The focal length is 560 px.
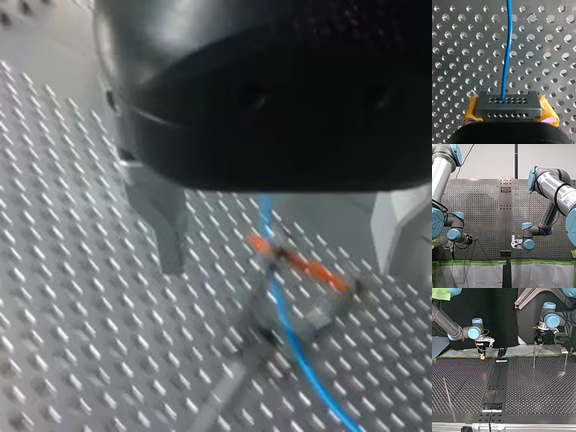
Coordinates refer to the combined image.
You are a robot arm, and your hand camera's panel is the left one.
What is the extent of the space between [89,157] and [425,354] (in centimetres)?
28.1

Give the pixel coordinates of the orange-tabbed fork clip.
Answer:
[318,274]

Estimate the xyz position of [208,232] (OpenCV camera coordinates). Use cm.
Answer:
(-0.5, 1.2, 40.2)

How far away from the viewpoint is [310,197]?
1.540ft

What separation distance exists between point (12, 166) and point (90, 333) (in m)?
0.14

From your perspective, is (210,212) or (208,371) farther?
(210,212)

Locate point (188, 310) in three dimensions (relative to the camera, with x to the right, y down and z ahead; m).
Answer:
(-0.017, 0.059, 0.351)

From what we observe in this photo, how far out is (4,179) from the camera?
1.229ft

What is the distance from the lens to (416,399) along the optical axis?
359 millimetres

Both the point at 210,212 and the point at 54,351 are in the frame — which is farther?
the point at 210,212

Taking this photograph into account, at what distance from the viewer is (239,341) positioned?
347 mm

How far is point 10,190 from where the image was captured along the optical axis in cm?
37.1

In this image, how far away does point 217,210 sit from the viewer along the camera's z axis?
421 millimetres

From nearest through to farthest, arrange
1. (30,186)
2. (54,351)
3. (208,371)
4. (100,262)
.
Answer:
1. (54,351)
2. (208,371)
3. (100,262)
4. (30,186)

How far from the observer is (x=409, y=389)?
14.31 inches

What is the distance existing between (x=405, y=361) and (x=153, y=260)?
0.19 metres

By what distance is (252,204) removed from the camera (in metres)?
0.44

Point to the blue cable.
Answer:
(287, 327)

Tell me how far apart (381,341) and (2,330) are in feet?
0.80
